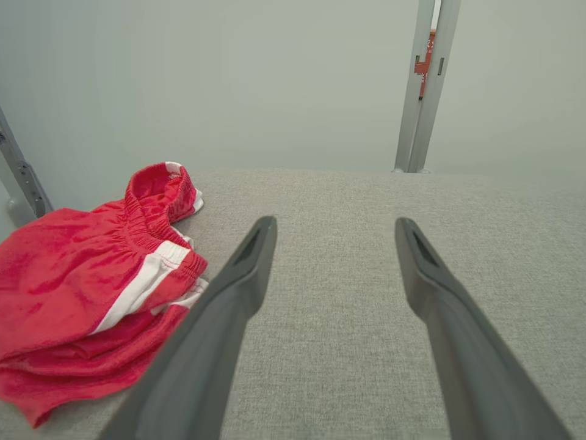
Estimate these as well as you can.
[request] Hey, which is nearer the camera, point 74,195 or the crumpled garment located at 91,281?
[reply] The crumpled garment located at 91,281.
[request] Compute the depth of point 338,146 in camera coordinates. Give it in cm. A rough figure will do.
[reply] Roughly 72cm.
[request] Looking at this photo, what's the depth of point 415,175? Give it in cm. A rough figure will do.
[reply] Roughly 42cm.
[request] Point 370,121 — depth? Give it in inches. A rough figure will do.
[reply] Roughly 27in.
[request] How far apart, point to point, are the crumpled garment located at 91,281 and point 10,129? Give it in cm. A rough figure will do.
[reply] Roughly 86cm.
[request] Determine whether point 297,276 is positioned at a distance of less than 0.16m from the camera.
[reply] No.
